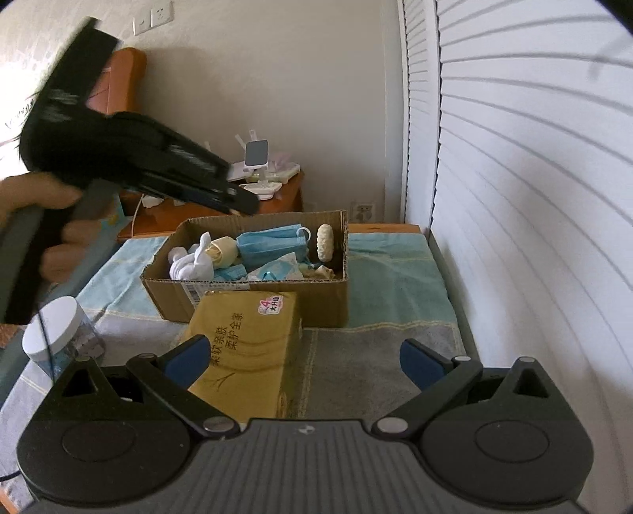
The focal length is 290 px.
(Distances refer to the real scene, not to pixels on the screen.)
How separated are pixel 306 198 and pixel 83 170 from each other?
936 millimetres

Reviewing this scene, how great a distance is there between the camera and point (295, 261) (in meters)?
0.313

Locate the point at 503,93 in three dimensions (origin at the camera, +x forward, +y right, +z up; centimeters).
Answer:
(17.4, 16.6, 15.1)

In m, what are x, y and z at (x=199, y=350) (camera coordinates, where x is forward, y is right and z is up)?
(0.114, -0.045, -0.033)

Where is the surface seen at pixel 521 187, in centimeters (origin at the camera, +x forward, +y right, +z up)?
(17.6, 16.5, 6.5)

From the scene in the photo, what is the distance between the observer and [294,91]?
2.639ft

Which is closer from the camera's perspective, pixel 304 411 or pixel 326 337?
pixel 304 411

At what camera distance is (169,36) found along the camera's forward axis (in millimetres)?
687

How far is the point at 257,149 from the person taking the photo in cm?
73.5

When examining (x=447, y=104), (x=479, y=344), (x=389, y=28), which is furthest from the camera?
(x=389, y=28)

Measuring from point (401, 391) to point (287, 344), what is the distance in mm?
105

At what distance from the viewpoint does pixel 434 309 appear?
11.83 inches

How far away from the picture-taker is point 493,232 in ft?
0.772

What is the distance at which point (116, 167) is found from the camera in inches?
4.99

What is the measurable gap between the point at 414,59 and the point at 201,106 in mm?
694

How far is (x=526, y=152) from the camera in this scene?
0.160 m

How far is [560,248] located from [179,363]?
0.214 meters

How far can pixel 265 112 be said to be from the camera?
0.854 metres

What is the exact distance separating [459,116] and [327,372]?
0.325 m

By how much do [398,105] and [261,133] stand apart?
0.453 meters

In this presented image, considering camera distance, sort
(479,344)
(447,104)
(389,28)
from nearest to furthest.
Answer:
(479,344) < (447,104) < (389,28)

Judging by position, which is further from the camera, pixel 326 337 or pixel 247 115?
pixel 247 115

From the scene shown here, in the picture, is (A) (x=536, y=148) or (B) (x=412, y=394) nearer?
(A) (x=536, y=148)
